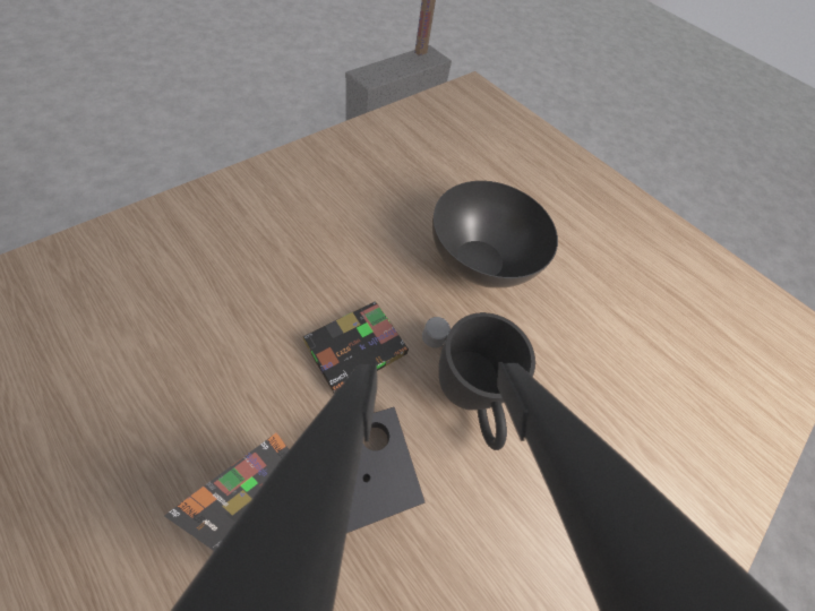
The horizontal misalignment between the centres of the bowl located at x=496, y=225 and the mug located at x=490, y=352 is 170 millimeters.
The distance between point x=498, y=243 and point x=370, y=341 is 233 millimeters.
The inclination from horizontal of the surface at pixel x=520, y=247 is 44°.
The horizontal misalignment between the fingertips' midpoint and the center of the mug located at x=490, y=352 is 128 millimeters.
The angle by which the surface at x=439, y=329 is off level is 0°.
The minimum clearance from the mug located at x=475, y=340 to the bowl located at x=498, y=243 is 50 millimeters.
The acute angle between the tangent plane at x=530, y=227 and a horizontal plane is 62°.
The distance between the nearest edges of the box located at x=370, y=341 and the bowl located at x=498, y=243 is 93 millimeters.
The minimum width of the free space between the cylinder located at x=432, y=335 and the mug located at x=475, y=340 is 8 millimeters.
